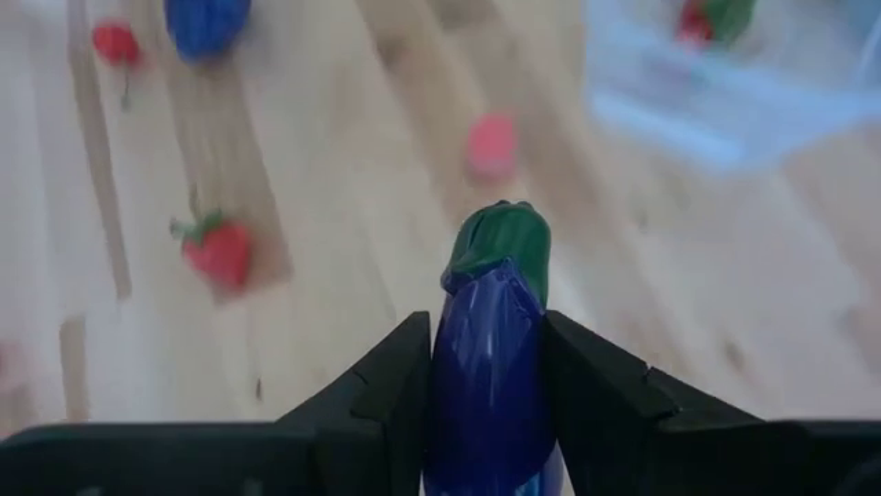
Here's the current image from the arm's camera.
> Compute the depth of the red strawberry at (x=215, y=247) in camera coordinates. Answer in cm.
22.4 centimeters.
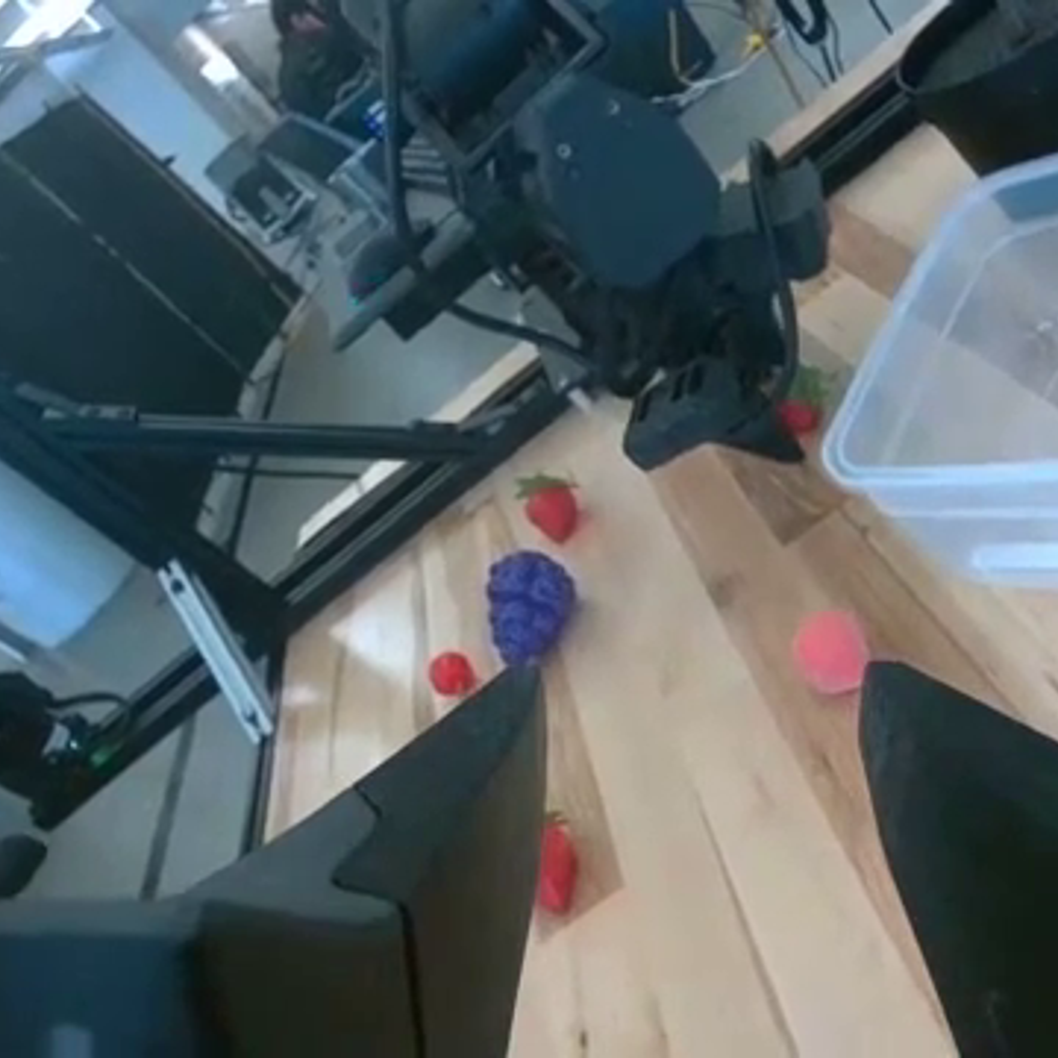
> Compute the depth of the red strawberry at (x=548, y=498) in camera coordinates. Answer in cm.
59.1 centimeters.
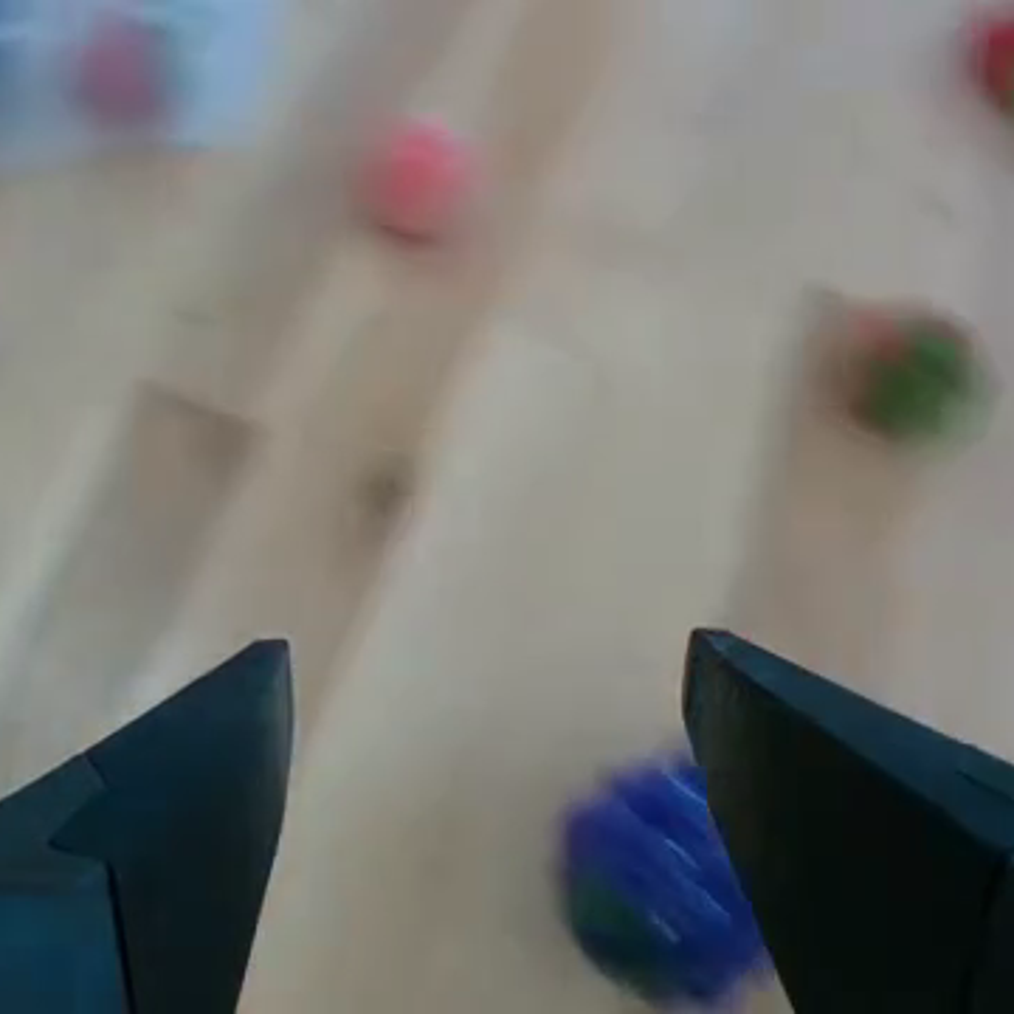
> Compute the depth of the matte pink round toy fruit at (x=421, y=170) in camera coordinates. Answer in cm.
26.1 centimeters.
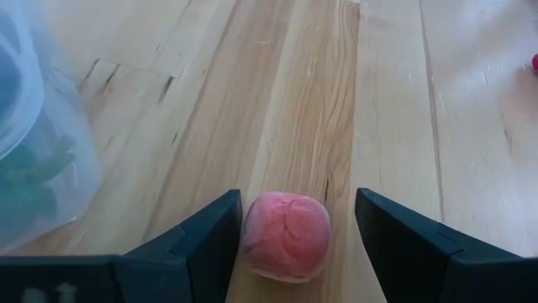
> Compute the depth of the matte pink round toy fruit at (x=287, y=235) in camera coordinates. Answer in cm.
9.2 centimeters.
